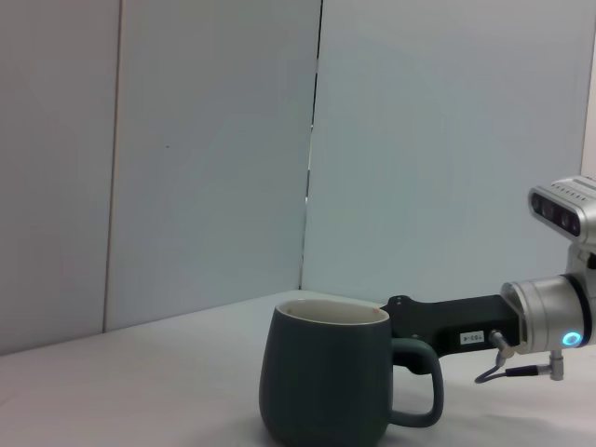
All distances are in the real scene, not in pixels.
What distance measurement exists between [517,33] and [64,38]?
0.590m

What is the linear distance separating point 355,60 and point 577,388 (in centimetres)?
58.6

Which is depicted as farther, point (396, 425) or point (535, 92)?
point (535, 92)

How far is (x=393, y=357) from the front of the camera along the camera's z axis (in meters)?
0.411

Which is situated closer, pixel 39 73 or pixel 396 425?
pixel 396 425

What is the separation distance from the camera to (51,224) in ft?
1.796

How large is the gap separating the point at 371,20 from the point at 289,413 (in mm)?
700

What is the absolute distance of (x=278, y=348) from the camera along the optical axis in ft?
1.261

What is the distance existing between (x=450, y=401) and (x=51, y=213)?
40.2cm

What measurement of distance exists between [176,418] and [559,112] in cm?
63.9

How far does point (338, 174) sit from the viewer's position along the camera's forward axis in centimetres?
93.6

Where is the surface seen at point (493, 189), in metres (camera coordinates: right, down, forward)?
(0.287, -0.052, 0.814)

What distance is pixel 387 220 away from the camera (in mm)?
896

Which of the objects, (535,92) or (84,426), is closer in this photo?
(84,426)

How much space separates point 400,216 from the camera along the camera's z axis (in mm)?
885

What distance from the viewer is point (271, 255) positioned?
34.75 inches

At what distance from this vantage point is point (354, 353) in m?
0.371

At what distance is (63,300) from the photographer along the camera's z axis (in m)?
0.570

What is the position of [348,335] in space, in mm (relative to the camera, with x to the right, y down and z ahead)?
(37, 72, 370)

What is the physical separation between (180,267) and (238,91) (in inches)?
9.88

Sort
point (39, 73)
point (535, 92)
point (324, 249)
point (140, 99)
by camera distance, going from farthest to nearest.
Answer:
point (324, 249)
point (535, 92)
point (140, 99)
point (39, 73)

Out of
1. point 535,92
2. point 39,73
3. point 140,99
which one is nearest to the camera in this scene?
point 39,73

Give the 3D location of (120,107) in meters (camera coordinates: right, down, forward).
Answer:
(-0.180, -0.125, 0.601)
